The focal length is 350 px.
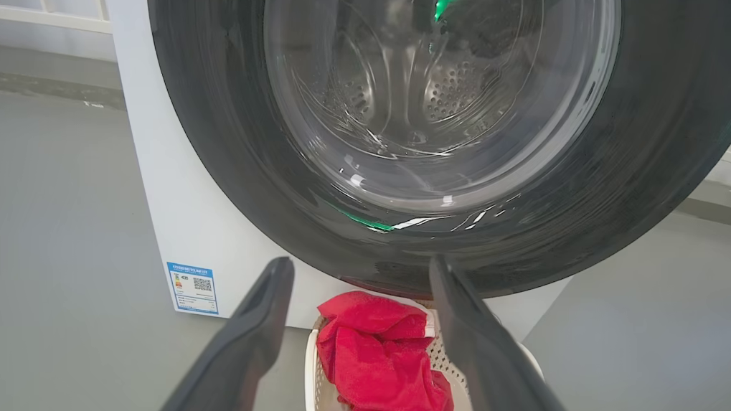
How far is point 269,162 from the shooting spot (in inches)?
14.48

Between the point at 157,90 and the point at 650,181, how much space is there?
47.9 centimetres

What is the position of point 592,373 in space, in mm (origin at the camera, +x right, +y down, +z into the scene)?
(408, 302, 613)

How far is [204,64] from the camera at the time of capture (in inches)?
12.31

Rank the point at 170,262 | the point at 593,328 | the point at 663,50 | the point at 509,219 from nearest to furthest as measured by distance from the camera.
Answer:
the point at 663,50
the point at 509,219
the point at 170,262
the point at 593,328

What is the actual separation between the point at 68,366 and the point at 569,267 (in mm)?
665

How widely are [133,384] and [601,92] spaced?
66.8 cm

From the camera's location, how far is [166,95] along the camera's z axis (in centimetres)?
35.5

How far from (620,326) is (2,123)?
1.630m

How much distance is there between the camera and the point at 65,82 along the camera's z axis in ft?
3.282

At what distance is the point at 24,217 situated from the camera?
68.1cm

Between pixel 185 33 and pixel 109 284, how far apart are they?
1.680ft

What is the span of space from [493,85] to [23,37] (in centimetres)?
152.4

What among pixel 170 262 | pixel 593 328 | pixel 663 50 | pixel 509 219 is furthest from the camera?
pixel 593 328

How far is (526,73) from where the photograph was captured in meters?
0.349

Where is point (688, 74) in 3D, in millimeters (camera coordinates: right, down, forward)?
(261, -106, 273)

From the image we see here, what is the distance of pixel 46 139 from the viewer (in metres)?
0.904

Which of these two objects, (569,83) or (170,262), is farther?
(170,262)

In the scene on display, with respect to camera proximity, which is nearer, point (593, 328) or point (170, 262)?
point (170, 262)

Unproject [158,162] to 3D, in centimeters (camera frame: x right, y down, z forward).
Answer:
(-24.0, -5.0, 40.1)

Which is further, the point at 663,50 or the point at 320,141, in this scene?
the point at 320,141

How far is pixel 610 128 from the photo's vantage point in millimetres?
321

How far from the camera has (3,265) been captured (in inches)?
23.04
